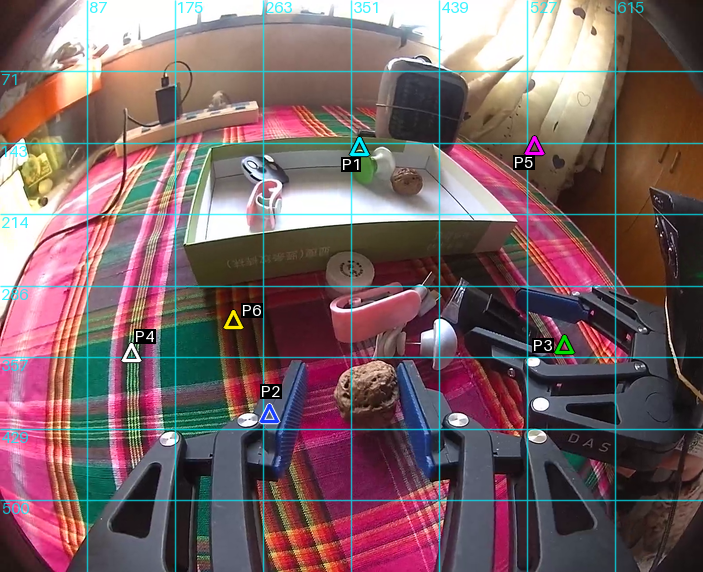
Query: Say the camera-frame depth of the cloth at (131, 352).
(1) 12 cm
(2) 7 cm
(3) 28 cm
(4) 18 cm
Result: (1)
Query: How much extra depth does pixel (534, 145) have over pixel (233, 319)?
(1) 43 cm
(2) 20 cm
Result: (1)
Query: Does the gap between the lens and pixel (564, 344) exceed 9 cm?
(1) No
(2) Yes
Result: (2)
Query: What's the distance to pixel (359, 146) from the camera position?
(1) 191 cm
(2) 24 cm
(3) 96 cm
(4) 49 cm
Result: (2)
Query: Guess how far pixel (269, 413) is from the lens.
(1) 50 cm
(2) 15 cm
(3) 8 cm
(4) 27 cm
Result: (3)
